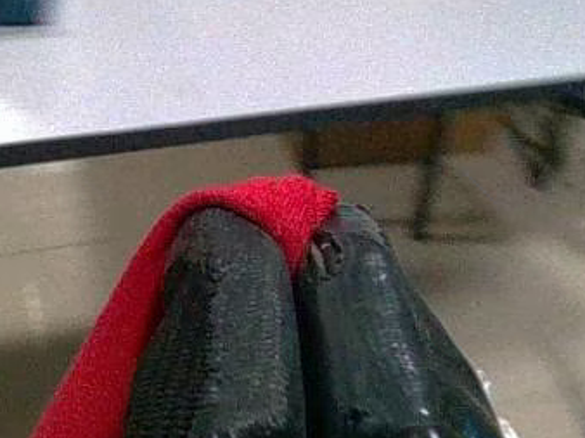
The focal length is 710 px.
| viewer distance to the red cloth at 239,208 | 3in |
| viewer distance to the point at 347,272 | 3in |
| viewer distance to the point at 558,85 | 20in |
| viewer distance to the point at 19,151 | 16in |
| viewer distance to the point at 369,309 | 3in |
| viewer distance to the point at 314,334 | 3in |
